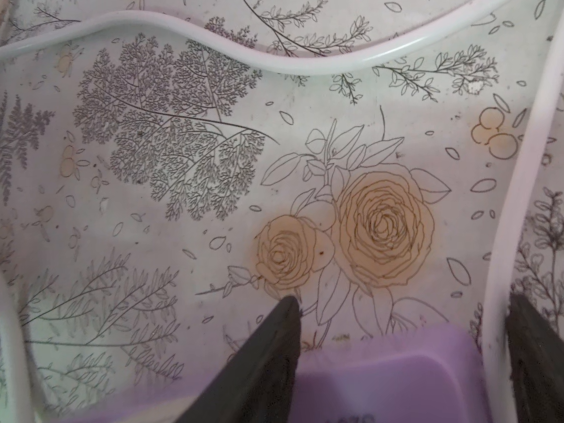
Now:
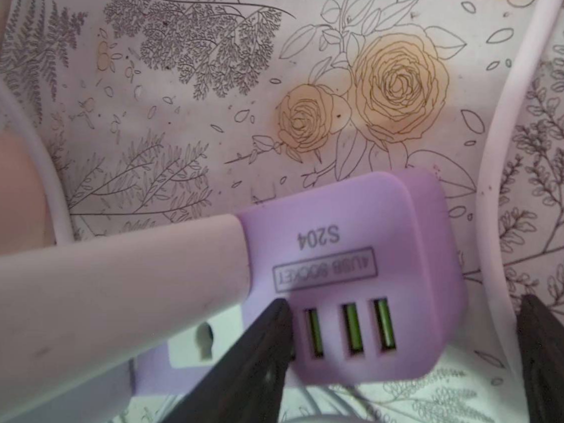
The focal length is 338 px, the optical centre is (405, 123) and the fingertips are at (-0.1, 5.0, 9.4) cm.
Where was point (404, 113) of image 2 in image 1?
[389, 256]
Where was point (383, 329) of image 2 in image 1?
out of view
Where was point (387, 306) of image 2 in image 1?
out of view
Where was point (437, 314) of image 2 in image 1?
out of view
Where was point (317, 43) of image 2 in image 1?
[300, 172]
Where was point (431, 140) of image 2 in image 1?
[417, 287]
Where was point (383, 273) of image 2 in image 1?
out of view
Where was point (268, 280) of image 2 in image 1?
out of view
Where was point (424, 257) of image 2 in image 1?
out of view
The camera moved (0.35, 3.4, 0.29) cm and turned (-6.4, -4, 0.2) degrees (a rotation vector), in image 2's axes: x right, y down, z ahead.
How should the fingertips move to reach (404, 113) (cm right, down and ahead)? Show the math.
Same point in image 1: (389, 256)
Lens distortion: small, but non-square pixels can throw off triangulation
Depth by eye ≈ 12.2 cm
Right of the camera = (x − centre x) × depth ÷ focal length = (404 − 405) × 12.2 ÷ 338 = 0.0 cm
Down from the camera = (y − centre y) × depth ÷ focal length = (113 − 123) × 12.2 ÷ 338 = -0.4 cm
From the fingertips = (right, down, depth) − fingertips = (0.0, -0.4, 12.2) − (-0.1, 5.0, 9.4) = (0.1, -5.4, 2.8) cm
Between the fingers? no
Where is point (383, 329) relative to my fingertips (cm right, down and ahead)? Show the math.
Same point in image 1: out of view, so can't triangulate
Depth by eye ≈ 8.3 cm
Right of the camera ≈ -0.5 cm
Down from the camera ≈ 4.7 cm
From the fingertips = (right, down, depth) − fingertips = (-0.5, 4.7, 8.3) − (-0.1, 5.0, 9.4) = (-0.4, -0.3, -1.1) cm
Between the fingers? yes
